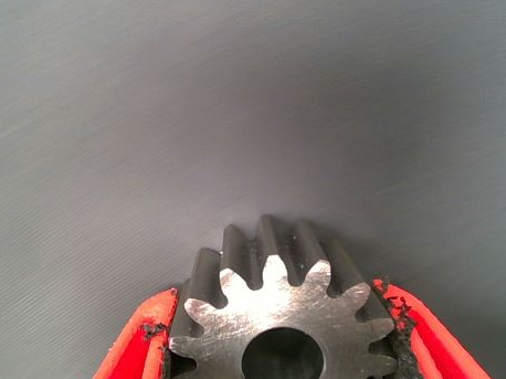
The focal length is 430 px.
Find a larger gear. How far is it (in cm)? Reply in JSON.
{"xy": [280, 351], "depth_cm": 8.8}
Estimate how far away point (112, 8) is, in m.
0.088
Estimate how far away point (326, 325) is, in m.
0.074
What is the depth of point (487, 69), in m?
0.091
